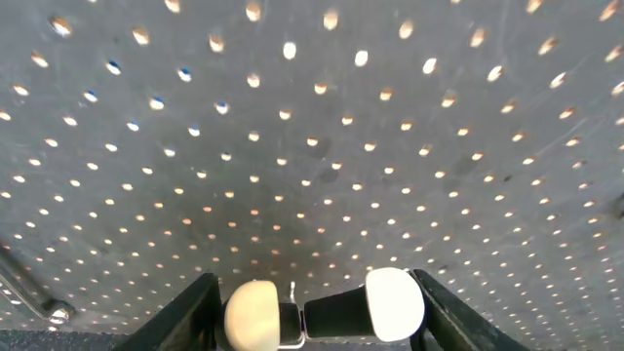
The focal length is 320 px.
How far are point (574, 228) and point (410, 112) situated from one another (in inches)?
5.50

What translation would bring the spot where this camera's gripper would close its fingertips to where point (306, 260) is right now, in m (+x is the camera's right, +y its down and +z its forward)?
(0.001, 0.019, 0.110)

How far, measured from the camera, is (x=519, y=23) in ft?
0.36

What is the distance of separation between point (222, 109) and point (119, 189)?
0.07 metres

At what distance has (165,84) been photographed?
0.407 feet

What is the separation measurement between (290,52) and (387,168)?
72mm

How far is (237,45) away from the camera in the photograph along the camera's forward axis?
11.5 centimetres

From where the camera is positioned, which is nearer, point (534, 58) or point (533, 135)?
point (534, 58)

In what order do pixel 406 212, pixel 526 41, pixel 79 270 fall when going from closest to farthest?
1. pixel 526 41
2. pixel 406 212
3. pixel 79 270

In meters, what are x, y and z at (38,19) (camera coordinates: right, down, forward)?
(-0.094, -0.055, 0.110)

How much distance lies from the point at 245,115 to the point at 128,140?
0.06m

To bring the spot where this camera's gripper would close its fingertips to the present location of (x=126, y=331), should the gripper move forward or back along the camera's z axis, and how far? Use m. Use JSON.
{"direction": "back", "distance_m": 0.029}

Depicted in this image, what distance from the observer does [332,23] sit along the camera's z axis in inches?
4.35

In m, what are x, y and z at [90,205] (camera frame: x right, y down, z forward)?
(-0.115, 0.015, 0.168)

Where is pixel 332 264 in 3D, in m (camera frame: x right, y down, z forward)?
(0.019, 0.059, 0.212)

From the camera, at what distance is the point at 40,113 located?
0.13 m

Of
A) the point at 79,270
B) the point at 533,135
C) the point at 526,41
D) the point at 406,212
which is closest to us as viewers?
the point at 526,41

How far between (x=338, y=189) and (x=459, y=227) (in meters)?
0.08

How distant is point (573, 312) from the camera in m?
0.26

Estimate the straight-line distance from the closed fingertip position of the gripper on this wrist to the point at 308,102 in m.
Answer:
0.07

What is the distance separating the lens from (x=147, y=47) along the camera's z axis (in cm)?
11.5

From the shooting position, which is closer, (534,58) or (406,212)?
(534,58)

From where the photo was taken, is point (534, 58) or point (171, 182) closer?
point (534, 58)

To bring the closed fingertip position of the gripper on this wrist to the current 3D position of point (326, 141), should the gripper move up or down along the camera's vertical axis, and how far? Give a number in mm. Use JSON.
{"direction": "up", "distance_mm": 51}

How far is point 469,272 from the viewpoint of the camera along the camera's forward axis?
216mm

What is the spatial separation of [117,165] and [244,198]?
6.2cm

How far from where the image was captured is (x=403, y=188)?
16.3 centimetres
